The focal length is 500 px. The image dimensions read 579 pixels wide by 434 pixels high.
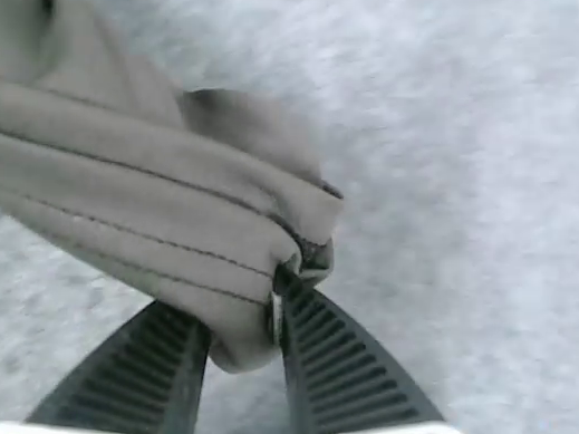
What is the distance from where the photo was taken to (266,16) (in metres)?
0.235

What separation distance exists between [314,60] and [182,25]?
0.066 meters

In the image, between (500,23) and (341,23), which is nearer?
(341,23)

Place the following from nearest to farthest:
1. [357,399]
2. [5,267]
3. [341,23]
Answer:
[357,399] < [5,267] < [341,23]

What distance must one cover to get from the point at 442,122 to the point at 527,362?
6.81 inches

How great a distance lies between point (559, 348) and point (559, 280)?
4.8cm

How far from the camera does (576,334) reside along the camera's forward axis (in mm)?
350

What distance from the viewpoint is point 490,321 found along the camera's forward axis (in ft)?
1.046

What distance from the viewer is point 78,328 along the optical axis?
23.0cm

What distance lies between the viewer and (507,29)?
0.939ft

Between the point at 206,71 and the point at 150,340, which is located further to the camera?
the point at 206,71

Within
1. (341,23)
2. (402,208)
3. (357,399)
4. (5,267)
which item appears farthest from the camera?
(402,208)

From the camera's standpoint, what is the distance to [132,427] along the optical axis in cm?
8.0

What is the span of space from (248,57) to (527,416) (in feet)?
0.971

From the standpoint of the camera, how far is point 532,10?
0.952 feet

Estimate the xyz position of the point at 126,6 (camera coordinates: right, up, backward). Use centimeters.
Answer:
(-7.0, 9.0, -21.2)

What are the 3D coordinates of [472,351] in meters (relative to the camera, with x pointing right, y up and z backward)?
(0.113, -0.084, -0.318)

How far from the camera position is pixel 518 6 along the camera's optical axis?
286mm

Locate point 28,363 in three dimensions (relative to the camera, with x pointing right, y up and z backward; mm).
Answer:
(-116, -65, -225)

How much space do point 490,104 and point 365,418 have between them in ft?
0.822

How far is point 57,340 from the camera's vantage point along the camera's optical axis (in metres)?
0.228

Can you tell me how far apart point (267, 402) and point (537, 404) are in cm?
19.6

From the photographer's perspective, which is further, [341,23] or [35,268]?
[341,23]
